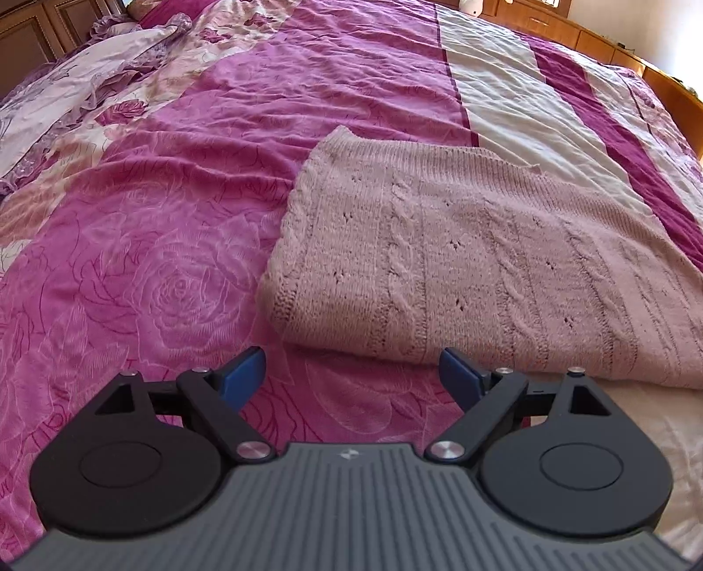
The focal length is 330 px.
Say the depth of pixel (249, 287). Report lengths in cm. 20 centimeters.
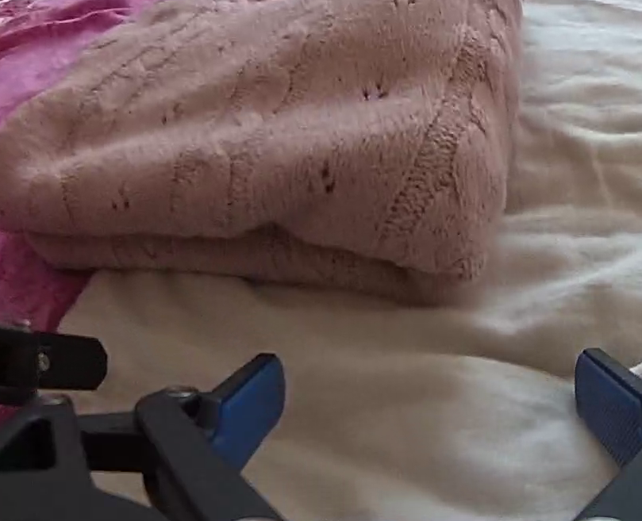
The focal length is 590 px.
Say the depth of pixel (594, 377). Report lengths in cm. 12 centimeters.
